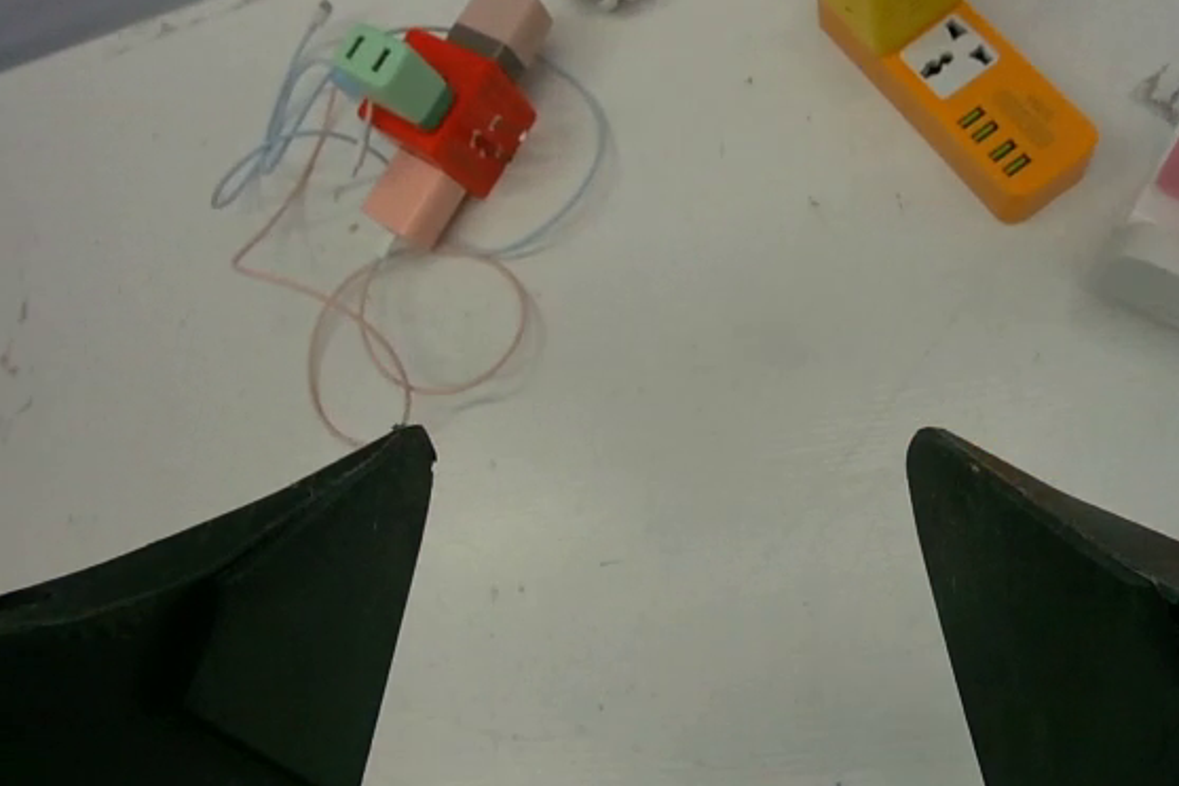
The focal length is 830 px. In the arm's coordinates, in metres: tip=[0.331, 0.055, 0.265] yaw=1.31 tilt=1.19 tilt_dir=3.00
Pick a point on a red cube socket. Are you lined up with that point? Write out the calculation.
Red cube socket: at (474, 144)
Where the gripper would land, going straight down: (829, 543)
Gap right in the image: about -0.171 m
Gap up in the image: about 0.207 m
Image right, in the arm's axes = (cos(yaw), sin(yaw)) = (cos(1.31), sin(1.31)) = (0.258, 0.966)
Image up, in the arm's axes = (-sin(yaw), cos(yaw)) = (-0.966, 0.258)
Move = gap right * image right + gap up * image up = -0.171 * (0.258, 0.966) + 0.207 * (-0.966, 0.258) = (-0.244, -0.112) m
New position = tip + move = (0.331, 0.055) + (-0.244, -0.112) = (0.087, -0.057) m
Distance to move = sqrt((-0.244)^2 + (-0.112)^2) = 0.268 m
Lined up (within 0.02 m)? 0.268 >= 0.02, so no
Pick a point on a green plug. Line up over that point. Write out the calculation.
Green plug: at (375, 62)
Where the gripper would land, going straight down: (829, 543)
Gap right in the image: about -0.185 m
Gap up in the image: about 0.213 m
Image right, in the arm's axes = (cos(yaw), sin(yaw)) = (cos(1.31), sin(1.31)) = (0.258, 0.966)
Image up, in the arm's axes = (-sin(yaw), cos(yaw)) = (-0.966, 0.258)
Move = gap right * image right + gap up * image up = -0.185 * (0.258, 0.966) + 0.213 * (-0.966, 0.258) = (-0.253, -0.124) m
New position = tip + move = (0.331, 0.055) + (-0.253, -0.124) = (0.078, -0.069) m
Distance to move = sqrt((-0.253)^2 + (-0.124)^2) = 0.282 m
Already lined up (within 0.02 m)? 0.282 >= 0.02, so no
